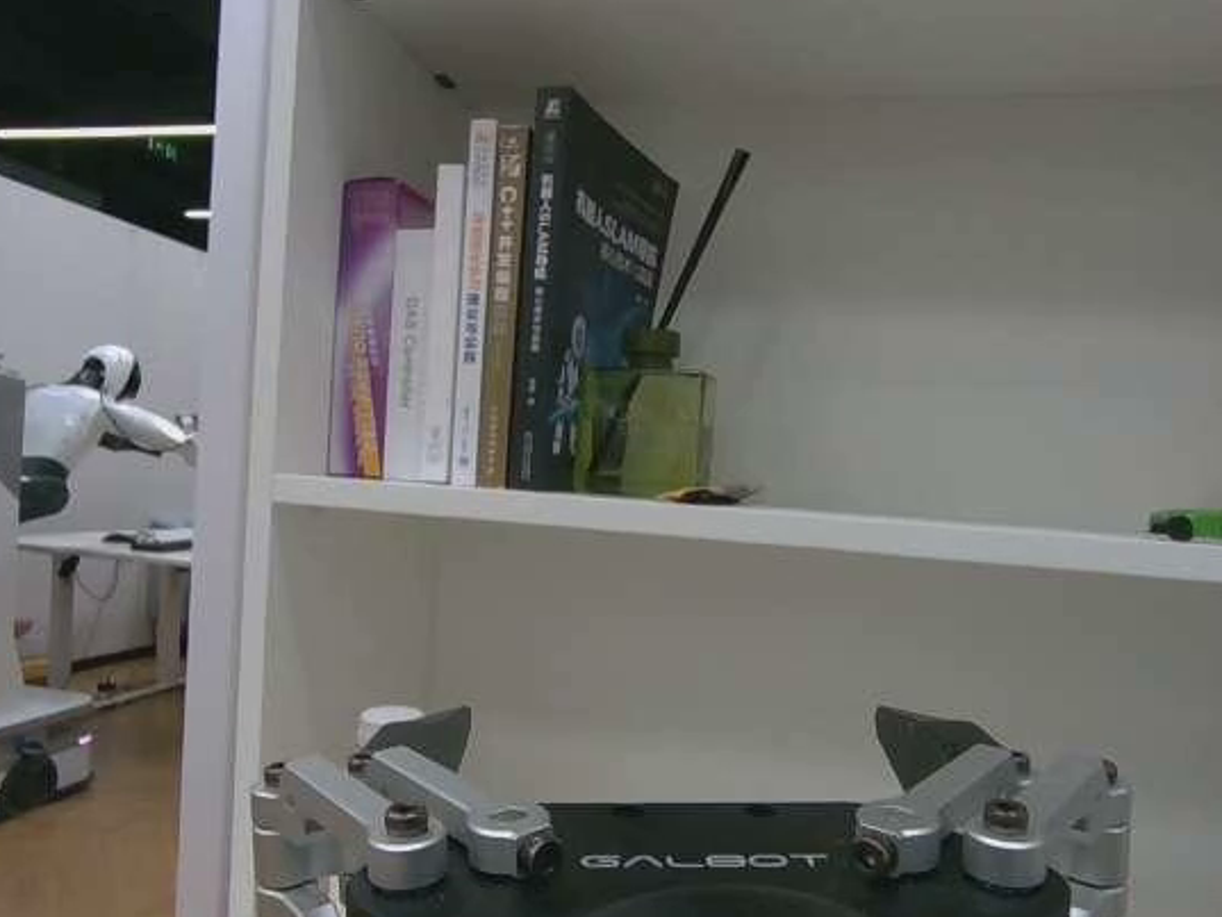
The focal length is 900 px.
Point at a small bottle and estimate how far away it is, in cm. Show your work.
Pixel: (642, 410)
Edge pixels: (581, 408), (710, 416)
Size in pixels = √((710 − 581)² + (416 − 408)²) = 129 px
Actual size ≈ 9.1 cm
Distance = focal length × actual size ÷ size in pixels = 900 × 9.1 ÷ 129 = 63.5 cm
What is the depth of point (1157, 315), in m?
0.65
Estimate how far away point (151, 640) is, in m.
4.34
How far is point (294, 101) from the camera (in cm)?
55.1
